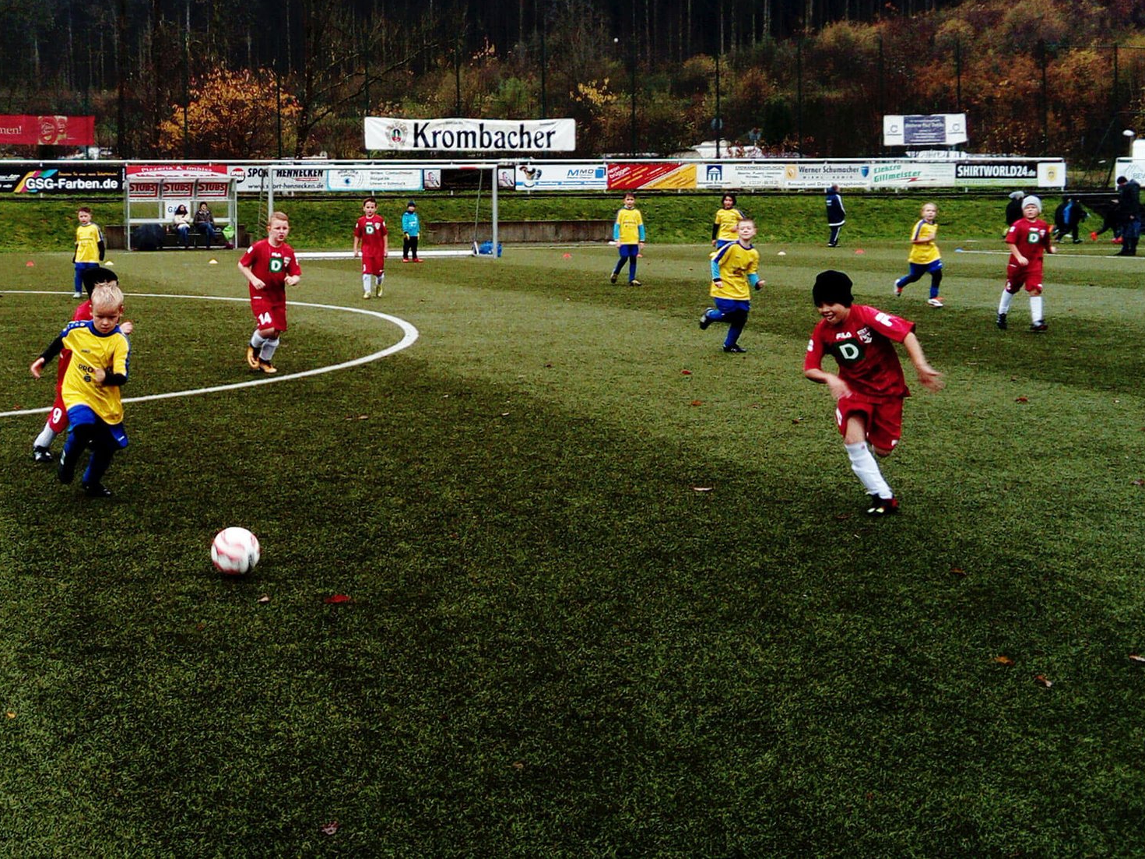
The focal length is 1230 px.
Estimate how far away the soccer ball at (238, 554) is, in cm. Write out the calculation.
Endpoints: (210, 552), (260, 552)
Physical span ~ 24.5 cm
Apparent span = 260 - 210 = 50 px
Distance = focal length * physical span / apparent span = 1230 * 24.5 / 50 = 602.7 cm
